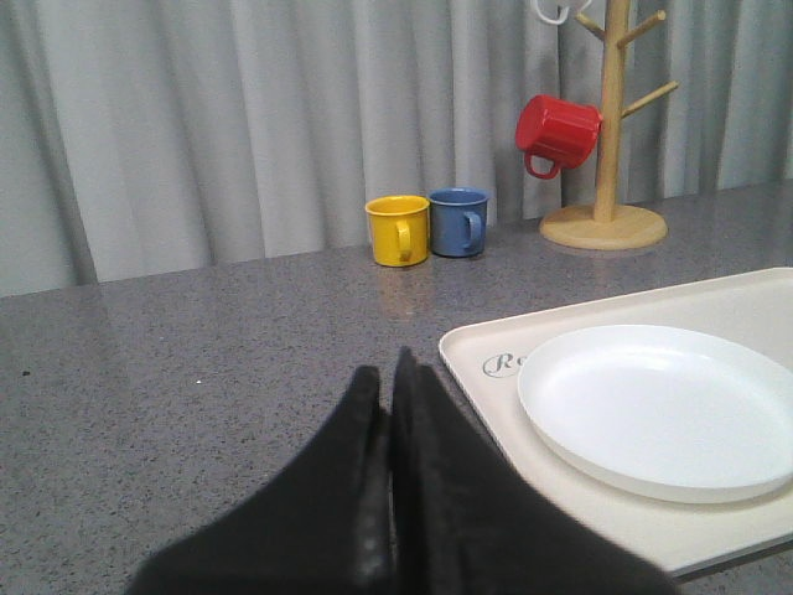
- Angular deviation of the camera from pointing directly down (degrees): 66
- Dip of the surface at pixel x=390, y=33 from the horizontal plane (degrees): 89
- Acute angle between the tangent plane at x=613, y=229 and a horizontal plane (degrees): 5
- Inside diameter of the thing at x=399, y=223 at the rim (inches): 2.6
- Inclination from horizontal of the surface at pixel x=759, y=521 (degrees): 2
